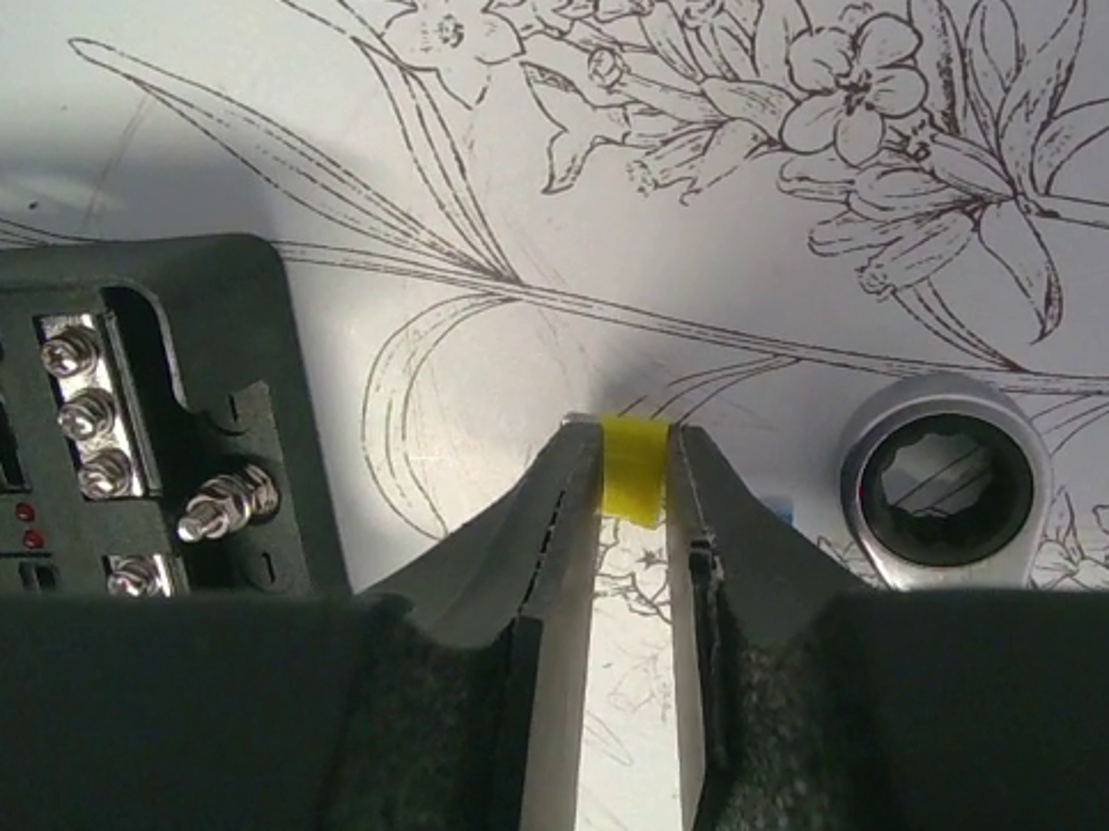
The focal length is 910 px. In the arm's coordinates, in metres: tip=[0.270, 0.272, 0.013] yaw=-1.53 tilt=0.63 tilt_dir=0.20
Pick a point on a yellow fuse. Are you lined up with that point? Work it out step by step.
Yellow fuse: pixel (634, 444)
Where the gripper would land if lowered vertically: (611, 444)
Error right in the picture ~ 0.005 m
Error up in the picture ~ 0.003 m
Picture right, in the arm's axes = (cos(yaw), sin(yaw)) = (cos(-1.53), sin(-1.53)) = (0.041, -0.999)
Picture up, in the arm's axes = (-sin(yaw), cos(yaw)) = (0.999, 0.041)
Move = error right * picture right + error up * picture up = 0.005 * (0.041, -0.999) + 0.003 * (0.999, 0.041) = (0.003, -0.005) m
Goal = tip + move = (0.270, 0.272) + (0.003, -0.005) = (0.273, 0.267) m
Distance to move = sqrt(0.003**2 + (-0.005)**2) = 0.006 m
Lined up (within 0.02 m)? 0.006 < 0.02, so yes
